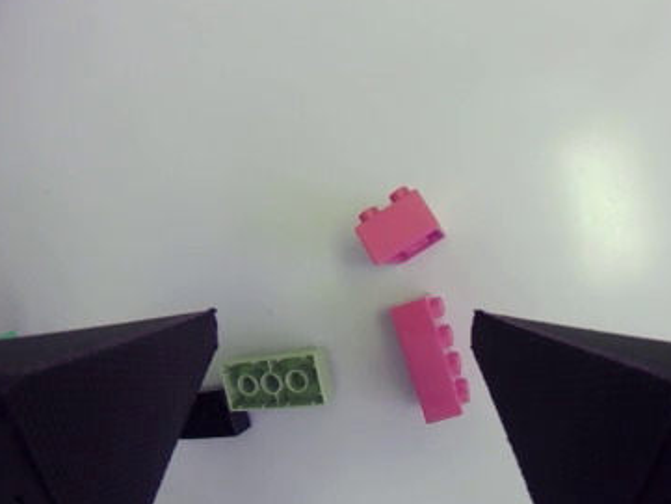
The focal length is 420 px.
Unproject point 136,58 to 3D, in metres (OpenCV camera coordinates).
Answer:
(-0.171, -0.160, 0.304)

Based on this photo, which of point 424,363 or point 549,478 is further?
point 424,363

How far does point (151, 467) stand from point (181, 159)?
0.24 metres

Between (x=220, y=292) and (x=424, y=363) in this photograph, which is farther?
(x=220, y=292)

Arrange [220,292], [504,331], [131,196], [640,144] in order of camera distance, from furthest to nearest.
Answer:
[131,196], [220,292], [640,144], [504,331]

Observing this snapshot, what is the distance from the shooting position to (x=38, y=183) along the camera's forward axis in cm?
34.2

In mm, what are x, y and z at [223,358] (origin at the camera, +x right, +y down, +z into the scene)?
(-74, 71, 269)

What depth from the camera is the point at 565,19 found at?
0.669ft

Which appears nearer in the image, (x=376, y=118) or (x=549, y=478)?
(x=549, y=478)

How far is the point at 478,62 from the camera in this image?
0.22m

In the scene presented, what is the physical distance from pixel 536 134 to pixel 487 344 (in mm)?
156

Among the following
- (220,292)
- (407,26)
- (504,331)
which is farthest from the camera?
(220,292)

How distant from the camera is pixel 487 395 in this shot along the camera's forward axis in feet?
0.72

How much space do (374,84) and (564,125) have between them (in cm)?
11.6

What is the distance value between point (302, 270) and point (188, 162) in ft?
0.37

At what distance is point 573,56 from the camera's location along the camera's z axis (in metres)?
0.20

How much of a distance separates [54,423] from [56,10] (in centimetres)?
52.1

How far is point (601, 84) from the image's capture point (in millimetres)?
199

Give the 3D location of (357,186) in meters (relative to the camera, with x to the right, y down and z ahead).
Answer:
(0.013, -0.038, 0.243)

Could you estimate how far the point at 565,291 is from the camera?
0.21 metres

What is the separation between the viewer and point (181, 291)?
0.917ft

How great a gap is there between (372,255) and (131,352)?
0.12 m

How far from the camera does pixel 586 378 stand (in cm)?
6.3
